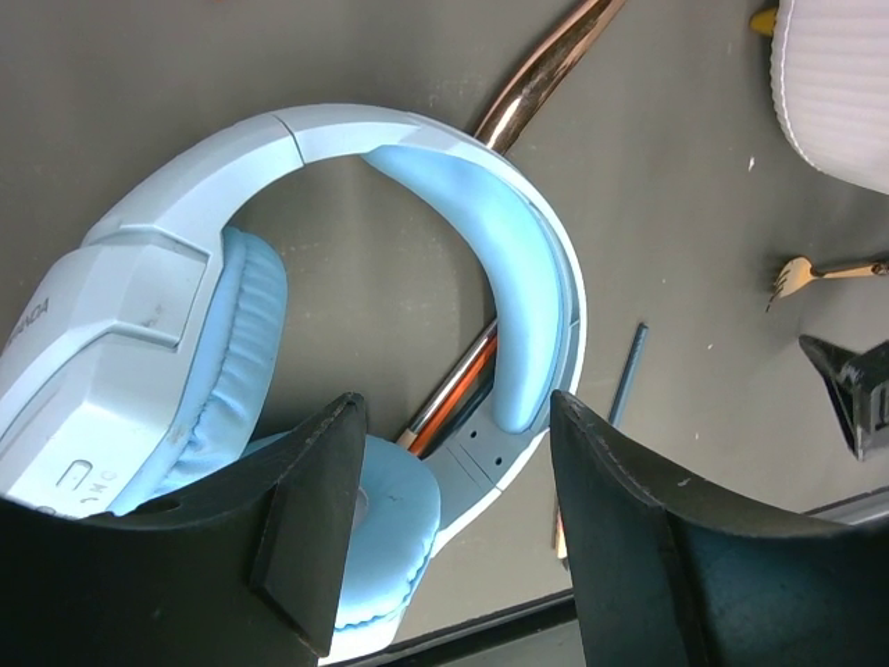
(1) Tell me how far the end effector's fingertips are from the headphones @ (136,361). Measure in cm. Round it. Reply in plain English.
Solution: Right now, the headphones @ (136,361) is 8 cm from the gripper tips.
